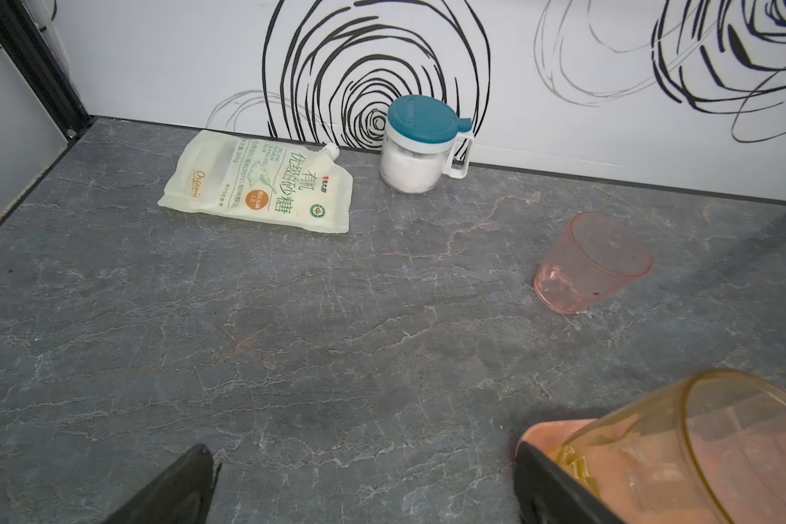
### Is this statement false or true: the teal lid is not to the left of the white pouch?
True

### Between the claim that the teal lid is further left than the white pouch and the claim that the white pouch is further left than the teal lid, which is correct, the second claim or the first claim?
The second claim

